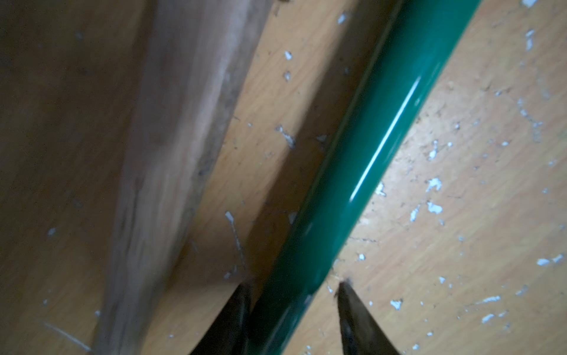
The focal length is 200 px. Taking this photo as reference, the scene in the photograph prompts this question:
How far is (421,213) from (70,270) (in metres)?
0.176

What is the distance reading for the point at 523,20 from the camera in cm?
7.5

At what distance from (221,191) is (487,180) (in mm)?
126

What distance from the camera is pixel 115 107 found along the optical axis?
0.255 feet

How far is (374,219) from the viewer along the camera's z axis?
98 mm

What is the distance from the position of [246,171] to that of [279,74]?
0.039m

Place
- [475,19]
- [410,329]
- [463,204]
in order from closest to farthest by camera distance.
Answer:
[475,19] < [463,204] < [410,329]

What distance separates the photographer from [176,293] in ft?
0.347

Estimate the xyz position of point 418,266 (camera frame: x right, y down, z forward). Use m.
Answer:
(0.072, 0.045, 0.109)

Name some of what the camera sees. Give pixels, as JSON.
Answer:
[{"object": "wooden-handled hoe", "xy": [172, 154]}]

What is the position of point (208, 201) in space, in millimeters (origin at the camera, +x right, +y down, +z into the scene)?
(-36, 10, 91)

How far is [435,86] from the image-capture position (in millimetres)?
81

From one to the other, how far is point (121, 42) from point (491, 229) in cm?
18.4

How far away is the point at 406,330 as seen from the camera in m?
0.124

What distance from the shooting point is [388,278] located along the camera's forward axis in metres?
0.110

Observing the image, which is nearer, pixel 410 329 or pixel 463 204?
pixel 463 204

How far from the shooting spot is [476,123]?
0.284 feet
